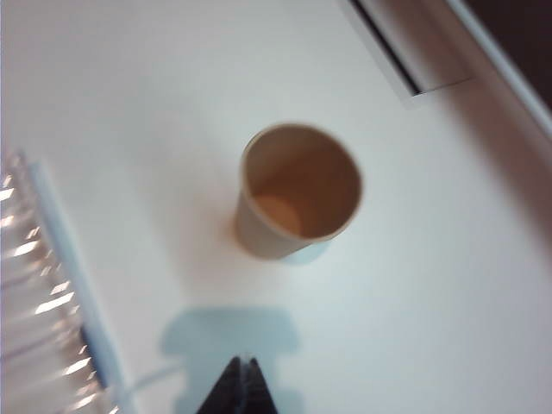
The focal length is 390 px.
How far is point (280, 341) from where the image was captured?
275 millimetres

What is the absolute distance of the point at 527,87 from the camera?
462mm

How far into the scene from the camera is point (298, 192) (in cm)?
29.9

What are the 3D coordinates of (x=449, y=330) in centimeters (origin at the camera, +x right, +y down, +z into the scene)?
(13.4, 9.9, 31.3)

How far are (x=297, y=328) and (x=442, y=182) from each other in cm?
19.9

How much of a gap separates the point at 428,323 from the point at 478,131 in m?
0.217

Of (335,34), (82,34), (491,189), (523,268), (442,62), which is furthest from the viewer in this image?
(442,62)

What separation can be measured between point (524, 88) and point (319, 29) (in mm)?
256

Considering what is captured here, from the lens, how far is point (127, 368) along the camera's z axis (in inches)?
9.58

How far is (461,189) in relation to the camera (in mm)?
374

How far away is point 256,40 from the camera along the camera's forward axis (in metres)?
0.378

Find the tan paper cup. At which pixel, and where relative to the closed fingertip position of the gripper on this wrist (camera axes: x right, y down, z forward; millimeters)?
[297,191], offset (22, -48, 202)

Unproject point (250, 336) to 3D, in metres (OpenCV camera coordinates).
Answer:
(-0.021, 0.090, 0.271)

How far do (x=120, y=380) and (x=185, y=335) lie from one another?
0.045 meters

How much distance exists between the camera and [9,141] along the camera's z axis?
277 millimetres

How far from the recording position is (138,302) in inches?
10.21

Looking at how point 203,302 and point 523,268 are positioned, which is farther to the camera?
point 523,268

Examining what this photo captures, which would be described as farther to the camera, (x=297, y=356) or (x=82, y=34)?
(x=82, y=34)
